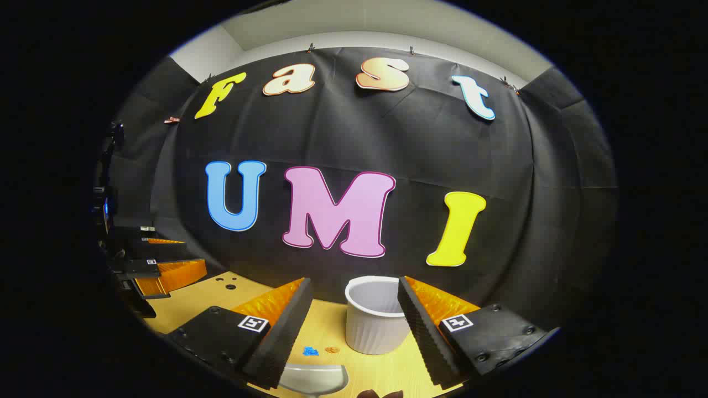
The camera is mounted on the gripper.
* **camera depth of the desktop at (221, 293) (millimeters):** 447
* **depth of the spot at (461, 273) (millimeters):** 493
* **camera range to the spot at (407, 186) (millimeters):** 474
* **depth of the spot at (218, 218) (millimeters):** 536
* **viewer distance to the spot at (271, 249) (millimeters):** 544
* **depth to the spot at (436, 224) (millimeters):** 483
* **est. distance the desktop at (221, 293) to the spot at (461, 273) (millimeters):** 898
* **distance from camera to the spot at (432, 281) (millimeters):** 510
